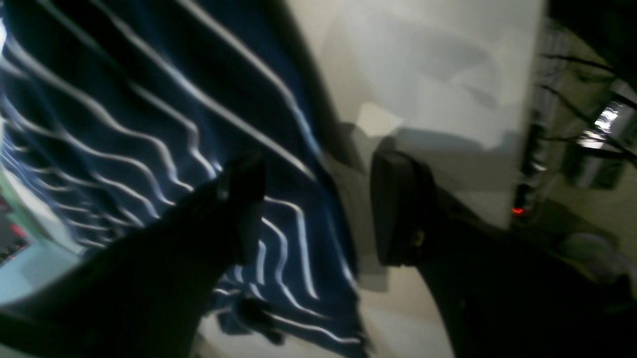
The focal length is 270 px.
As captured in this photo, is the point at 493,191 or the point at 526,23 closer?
the point at 526,23

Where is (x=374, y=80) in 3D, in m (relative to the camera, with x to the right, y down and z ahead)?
(0.019, -0.039, 0.103)

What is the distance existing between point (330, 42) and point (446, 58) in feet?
0.137

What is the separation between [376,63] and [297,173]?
0.057 m

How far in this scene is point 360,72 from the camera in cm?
10.4

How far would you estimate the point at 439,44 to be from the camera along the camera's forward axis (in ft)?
0.288

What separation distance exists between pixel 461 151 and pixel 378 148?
1.26 inches

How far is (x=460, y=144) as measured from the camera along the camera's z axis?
102 millimetres

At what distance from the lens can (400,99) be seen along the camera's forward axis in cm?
10.3

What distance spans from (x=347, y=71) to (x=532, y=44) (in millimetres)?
59

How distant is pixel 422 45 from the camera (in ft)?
0.295

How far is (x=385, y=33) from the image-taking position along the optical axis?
3.64 inches

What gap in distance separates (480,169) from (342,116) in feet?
0.192

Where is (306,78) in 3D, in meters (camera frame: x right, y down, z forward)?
(-0.007, -0.043, 0.113)

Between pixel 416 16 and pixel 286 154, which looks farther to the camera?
pixel 286 154

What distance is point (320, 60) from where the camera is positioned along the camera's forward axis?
10.7 cm

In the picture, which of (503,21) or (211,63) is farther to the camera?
(211,63)

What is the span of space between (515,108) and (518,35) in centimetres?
2.2

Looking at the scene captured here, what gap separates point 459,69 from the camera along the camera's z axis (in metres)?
0.089

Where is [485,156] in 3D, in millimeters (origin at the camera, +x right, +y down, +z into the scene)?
(60, -9, 100)

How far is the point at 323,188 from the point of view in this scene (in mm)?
131
